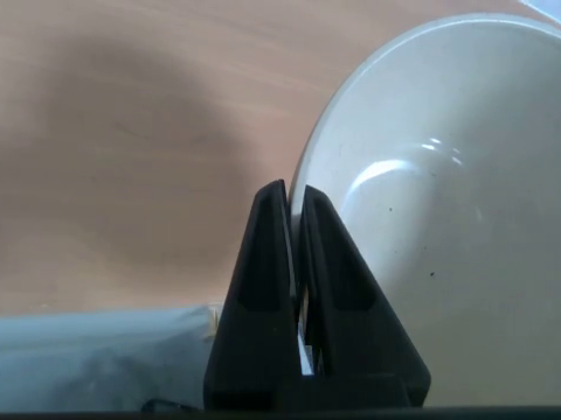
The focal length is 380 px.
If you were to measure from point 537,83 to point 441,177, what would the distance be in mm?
52

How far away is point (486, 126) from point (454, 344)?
9.6 cm

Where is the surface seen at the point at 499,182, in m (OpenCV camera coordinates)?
(0.100, -0.013, 0.177)

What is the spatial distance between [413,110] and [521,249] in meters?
0.078

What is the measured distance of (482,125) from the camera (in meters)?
0.171

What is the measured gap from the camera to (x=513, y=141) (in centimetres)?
17.0

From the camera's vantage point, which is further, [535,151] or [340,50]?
[340,50]

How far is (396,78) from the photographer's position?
0.148 m

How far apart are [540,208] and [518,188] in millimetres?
12

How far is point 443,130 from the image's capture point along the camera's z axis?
17.4 centimetres

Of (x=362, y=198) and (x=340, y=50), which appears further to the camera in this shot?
(x=340, y=50)

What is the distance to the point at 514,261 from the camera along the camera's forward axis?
0.561 feet

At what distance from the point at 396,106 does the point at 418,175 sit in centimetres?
3.9

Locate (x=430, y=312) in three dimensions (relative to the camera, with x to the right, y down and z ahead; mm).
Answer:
(68, 46, 174)

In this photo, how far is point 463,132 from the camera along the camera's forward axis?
17.4 cm

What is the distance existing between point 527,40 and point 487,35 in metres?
0.015

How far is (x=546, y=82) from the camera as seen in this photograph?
6.03 inches

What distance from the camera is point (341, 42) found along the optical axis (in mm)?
318

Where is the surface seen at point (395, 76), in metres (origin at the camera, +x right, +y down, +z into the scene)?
(0.044, -0.051, 0.147)

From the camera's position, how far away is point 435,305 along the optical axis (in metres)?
0.175
